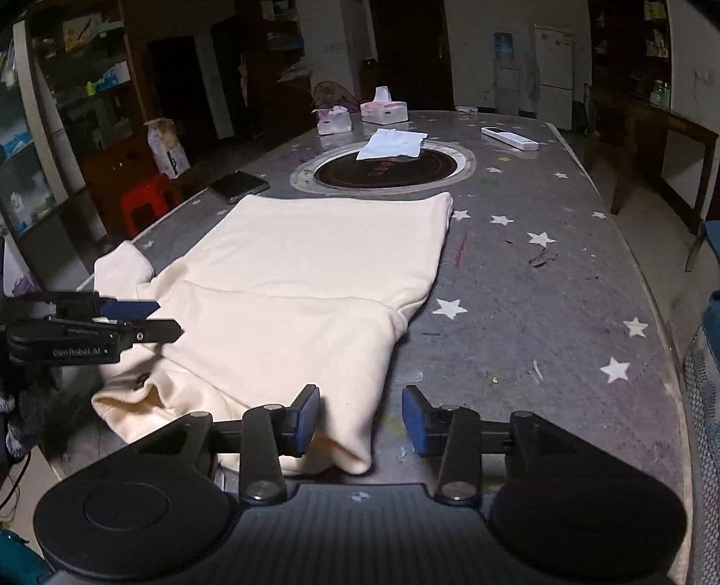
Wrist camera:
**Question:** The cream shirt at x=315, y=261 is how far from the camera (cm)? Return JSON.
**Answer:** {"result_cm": 30.1}

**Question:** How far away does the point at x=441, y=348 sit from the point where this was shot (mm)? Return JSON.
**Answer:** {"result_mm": 215}

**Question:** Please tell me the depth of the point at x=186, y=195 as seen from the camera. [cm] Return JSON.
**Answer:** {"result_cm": 205.1}

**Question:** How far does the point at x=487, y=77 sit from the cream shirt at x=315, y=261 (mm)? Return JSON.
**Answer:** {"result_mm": 4803}

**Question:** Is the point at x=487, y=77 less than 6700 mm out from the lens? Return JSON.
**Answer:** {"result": true}

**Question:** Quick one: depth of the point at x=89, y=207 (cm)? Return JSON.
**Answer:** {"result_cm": 143.1}

